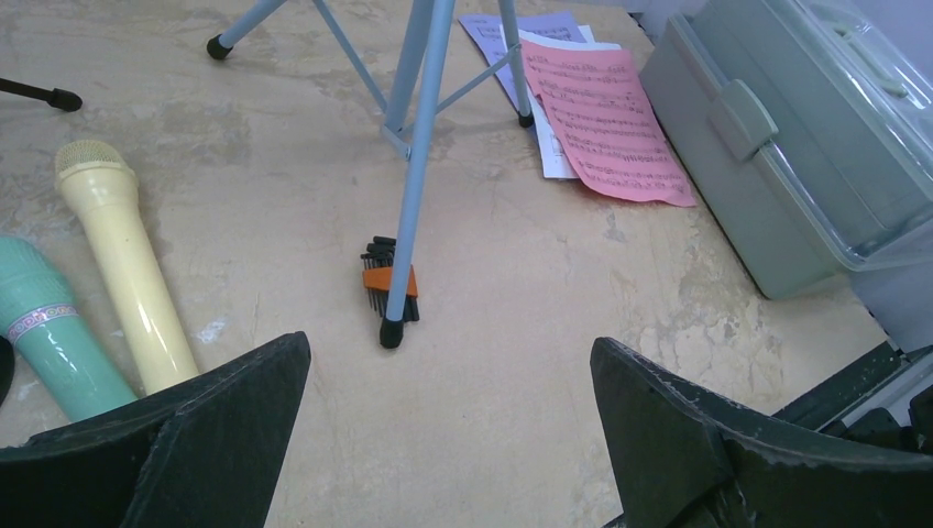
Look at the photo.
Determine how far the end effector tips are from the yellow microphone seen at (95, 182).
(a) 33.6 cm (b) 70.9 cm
a
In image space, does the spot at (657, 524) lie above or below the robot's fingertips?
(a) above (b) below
b
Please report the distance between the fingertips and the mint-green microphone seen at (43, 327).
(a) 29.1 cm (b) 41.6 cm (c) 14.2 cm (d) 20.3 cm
a
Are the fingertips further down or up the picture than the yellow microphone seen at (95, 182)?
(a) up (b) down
b
